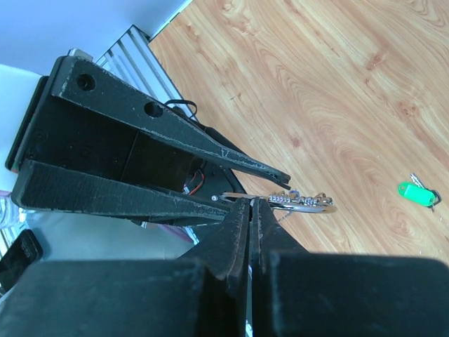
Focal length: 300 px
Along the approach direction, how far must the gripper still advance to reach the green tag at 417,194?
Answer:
About 15.7cm.
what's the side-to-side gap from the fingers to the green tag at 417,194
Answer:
About 23.9cm right, I think.
